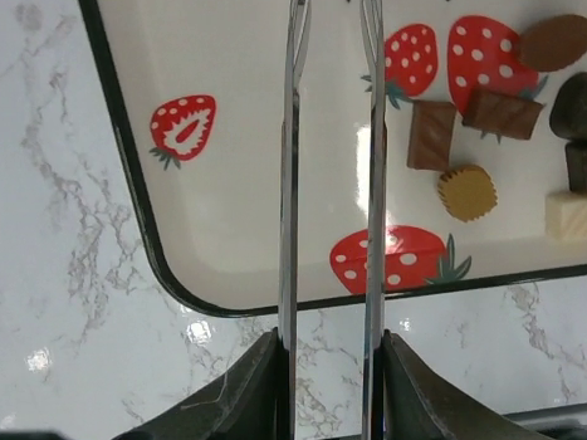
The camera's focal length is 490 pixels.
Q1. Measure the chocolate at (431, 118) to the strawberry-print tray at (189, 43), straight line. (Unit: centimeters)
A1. 12.8 cm

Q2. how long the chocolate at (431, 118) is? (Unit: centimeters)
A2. 3.3 cm

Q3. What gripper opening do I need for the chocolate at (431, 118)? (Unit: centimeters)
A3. 2.2 cm

